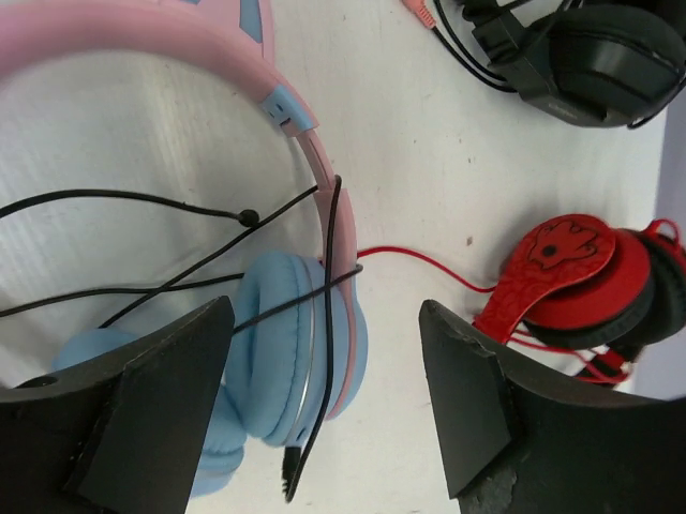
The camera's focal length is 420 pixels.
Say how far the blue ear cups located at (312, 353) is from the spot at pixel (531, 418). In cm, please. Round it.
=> 11
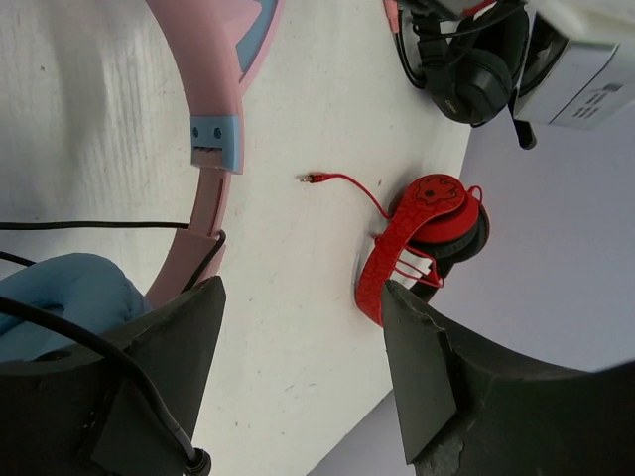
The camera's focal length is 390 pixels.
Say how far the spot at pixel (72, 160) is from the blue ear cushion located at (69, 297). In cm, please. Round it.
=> 9
